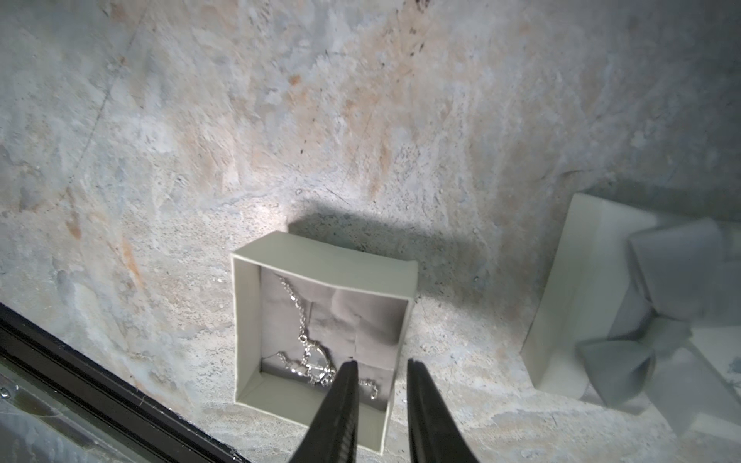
**Question:** If the camera were level and pointing due south, would the lid located at <601, 305> be toward the east or west?
**Answer:** west

**Question:** Where would you grab the lid located at <601, 305>, its left or right side, to pull it in toward the middle of the image?
**Answer:** left

